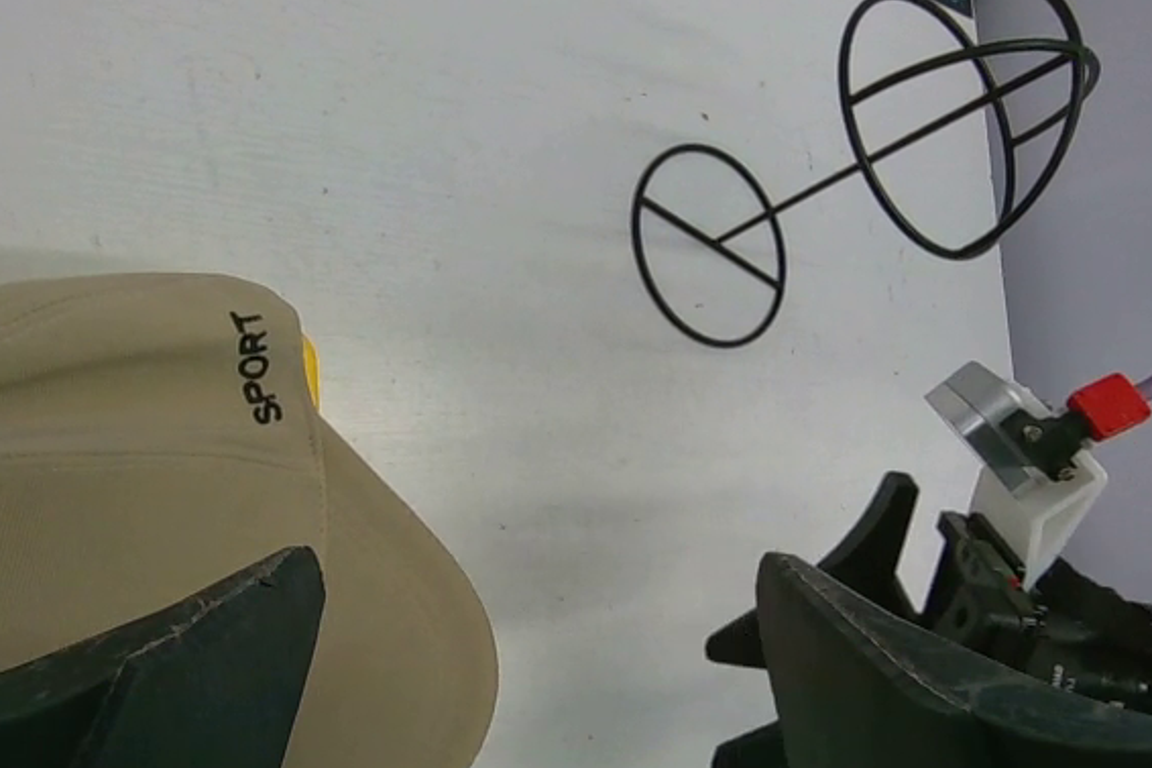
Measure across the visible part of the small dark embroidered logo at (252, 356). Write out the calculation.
Real size ~ 3.8 cm
Edges: (244, 316), (266, 421)
Size in the image = sqrt((266 - 244)**2 + (421 - 316)**2) = 107 px
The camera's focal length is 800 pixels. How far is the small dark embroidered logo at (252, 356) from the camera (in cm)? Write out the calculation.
Distance from the camera = focal length * real size / size in the image = 800 * 3.8 / 107 = 28.4 cm
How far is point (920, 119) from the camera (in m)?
0.722
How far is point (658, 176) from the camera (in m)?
0.542
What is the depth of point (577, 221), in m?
0.503
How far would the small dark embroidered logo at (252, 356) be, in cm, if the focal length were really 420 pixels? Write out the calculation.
Distance from the camera = focal length * real size / size in the image = 420 * 3.8 / 107 = 14.9 cm
